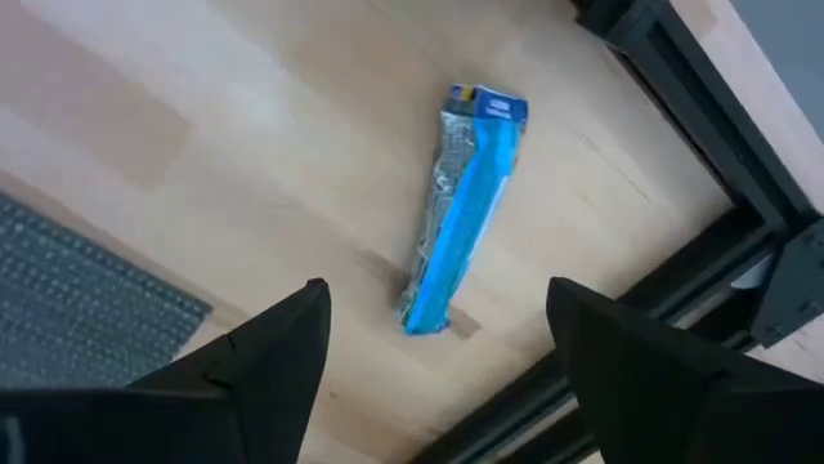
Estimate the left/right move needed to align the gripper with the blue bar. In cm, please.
About 1.4cm to the right.
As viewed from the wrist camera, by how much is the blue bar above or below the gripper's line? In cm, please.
I'd say 0.3cm up.
